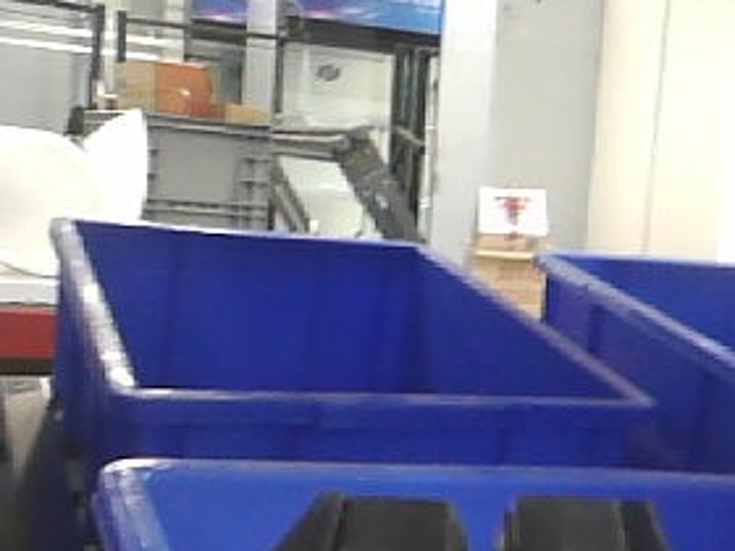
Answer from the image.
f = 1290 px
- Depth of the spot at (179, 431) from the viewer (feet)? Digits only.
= 2.5
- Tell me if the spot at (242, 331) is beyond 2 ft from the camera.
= Yes
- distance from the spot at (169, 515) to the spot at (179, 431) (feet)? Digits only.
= 0.5
